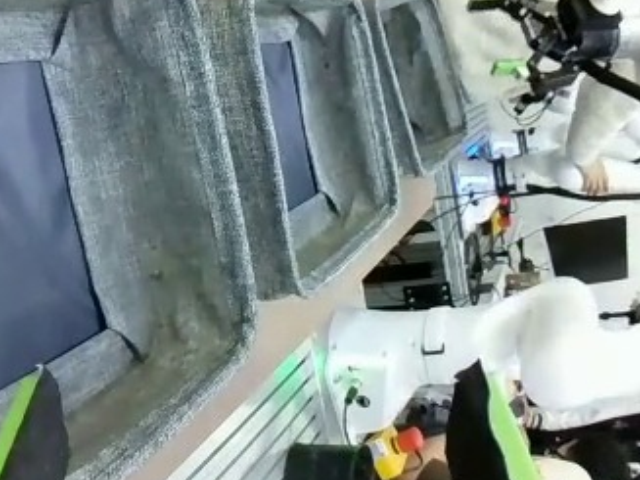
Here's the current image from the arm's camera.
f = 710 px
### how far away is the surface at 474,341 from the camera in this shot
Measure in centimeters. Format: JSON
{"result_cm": 99.0}

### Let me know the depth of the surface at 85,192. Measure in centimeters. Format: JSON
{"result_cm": 38.9}

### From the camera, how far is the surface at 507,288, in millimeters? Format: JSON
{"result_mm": 2494}

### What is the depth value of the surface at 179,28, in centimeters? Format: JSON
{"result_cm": 36.4}

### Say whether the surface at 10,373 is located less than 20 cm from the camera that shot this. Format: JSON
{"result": false}

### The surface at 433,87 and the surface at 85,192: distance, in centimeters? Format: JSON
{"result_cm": 72.1}

